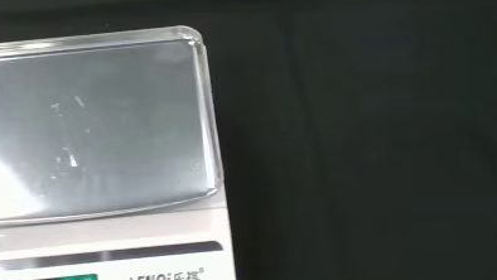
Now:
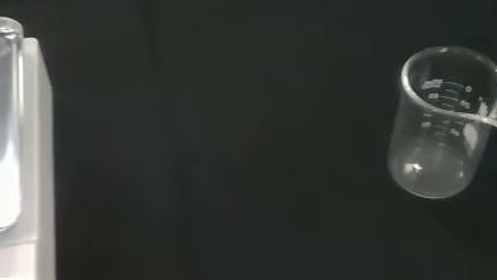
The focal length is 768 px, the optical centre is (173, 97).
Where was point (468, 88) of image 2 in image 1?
out of view
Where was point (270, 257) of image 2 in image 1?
[405, 235]
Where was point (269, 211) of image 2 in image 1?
[401, 198]
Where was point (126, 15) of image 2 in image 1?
[265, 28]
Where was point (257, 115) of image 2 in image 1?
[386, 118]
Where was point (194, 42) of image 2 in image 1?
[327, 53]
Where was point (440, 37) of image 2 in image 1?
out of view
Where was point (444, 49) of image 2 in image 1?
out of view
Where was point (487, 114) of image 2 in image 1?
out of view
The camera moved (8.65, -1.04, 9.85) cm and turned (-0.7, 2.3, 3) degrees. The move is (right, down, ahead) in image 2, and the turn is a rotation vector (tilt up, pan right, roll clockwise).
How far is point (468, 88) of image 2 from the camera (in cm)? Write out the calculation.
Same point in image 1: out of view, so can't triangulate
Depth ≈ 44.2 cm
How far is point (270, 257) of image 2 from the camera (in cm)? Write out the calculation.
Same point in image 1: (405, 235)
Lens distortion: small
Without the rotation = (405, 235) rotated by (0.7, -2.3, -3) degrees = (378, 212)
Parallax in x = 378 - 270 = 108 px
Pixels from centre = 378 - 173 = 205 px
Depth = (focal length × move right - pixels from centre × move ahead) / parallax = (768 × 8.65 - 205 × 9.85) / 108 = (6643.2 - 2019.25) / 108 = 4623.95 / 108 = 42.8 cm
